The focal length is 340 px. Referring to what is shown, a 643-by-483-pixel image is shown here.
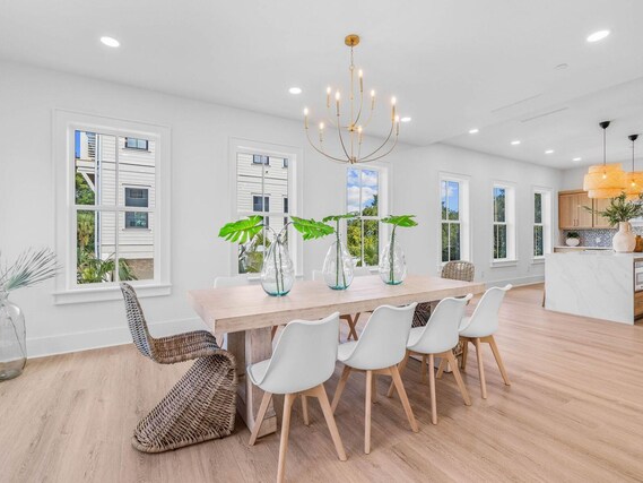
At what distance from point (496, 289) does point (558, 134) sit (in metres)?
4.88

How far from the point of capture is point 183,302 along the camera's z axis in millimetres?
3971

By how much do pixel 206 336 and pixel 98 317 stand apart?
1962mm

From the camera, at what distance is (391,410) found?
7.56ft

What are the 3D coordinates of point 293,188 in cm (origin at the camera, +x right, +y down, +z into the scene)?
(-40, -75, 477)

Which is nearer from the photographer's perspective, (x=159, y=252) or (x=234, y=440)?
(x=234, y=440)

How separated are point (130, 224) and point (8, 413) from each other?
9.22ft

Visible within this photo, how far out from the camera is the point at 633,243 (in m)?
5.06

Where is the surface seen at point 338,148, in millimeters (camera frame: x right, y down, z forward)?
(255, -1410, 5152)

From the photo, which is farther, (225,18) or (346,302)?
(225,18)

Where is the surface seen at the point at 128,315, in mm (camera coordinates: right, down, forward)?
(-1088, 413, 1891)

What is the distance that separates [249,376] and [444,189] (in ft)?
19.4

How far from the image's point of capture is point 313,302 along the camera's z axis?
6.73 ft

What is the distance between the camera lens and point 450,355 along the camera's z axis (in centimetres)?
226

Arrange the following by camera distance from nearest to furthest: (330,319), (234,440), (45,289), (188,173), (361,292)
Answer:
1. (330,319)
2. (234,440)
3. (361,292)
4. (45,289)
5. (188,173)

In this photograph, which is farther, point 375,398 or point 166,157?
point 166,157

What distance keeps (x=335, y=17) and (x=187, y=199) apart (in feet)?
8.23

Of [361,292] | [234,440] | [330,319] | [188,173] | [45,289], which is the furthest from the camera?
[188,173]

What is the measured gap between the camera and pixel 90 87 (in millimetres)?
3454

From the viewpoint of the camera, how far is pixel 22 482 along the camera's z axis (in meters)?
1.60

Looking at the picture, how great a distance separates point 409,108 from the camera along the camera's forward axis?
14.1 ft

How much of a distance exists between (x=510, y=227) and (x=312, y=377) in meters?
7.51

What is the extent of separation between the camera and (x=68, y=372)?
2.90 meters
